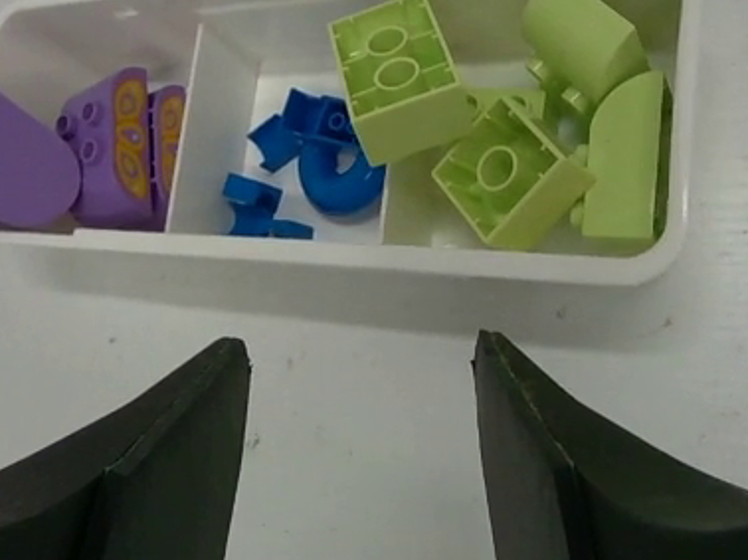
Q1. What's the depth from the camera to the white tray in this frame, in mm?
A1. 293 mm

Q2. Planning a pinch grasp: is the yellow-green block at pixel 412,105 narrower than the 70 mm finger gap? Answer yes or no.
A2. Yes

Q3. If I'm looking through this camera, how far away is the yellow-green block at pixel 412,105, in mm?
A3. 210 mm

